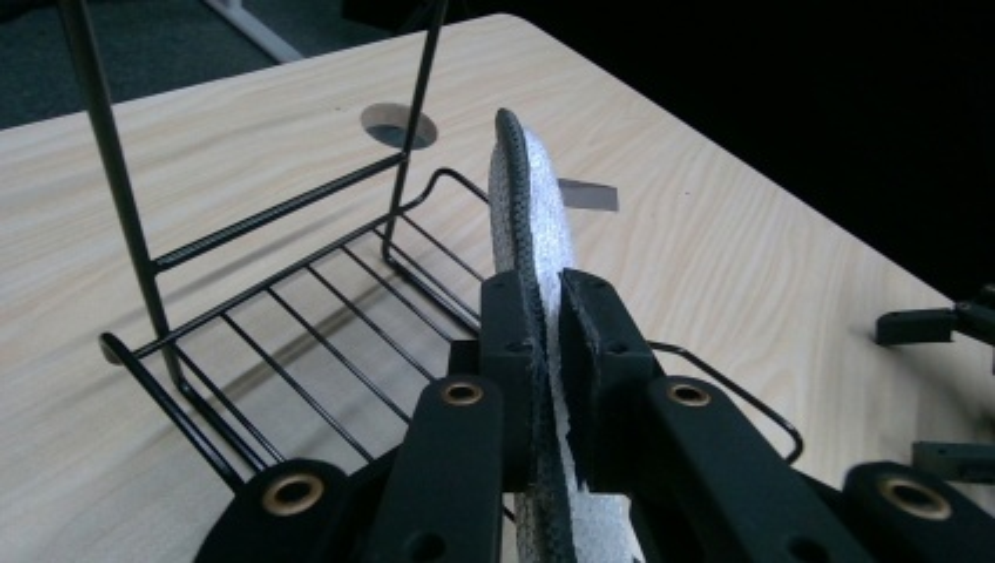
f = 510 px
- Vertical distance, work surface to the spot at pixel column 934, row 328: 0.03 meters.
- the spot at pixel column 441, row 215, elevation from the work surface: 0.00 meters.
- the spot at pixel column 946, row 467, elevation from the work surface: 0.02 meters.
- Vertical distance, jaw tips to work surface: 0.11 meters.
